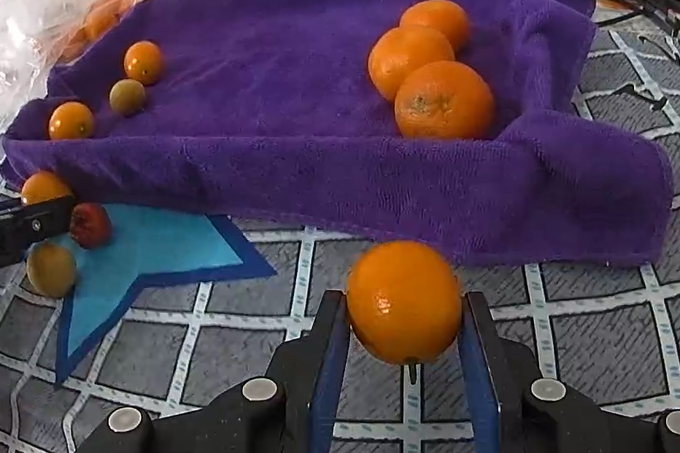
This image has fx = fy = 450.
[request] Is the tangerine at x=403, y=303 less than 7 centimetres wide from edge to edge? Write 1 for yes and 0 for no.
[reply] 1
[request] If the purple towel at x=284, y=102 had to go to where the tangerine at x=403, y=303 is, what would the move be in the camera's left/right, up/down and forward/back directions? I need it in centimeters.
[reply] right 6.6; down 7.5; back 13.5
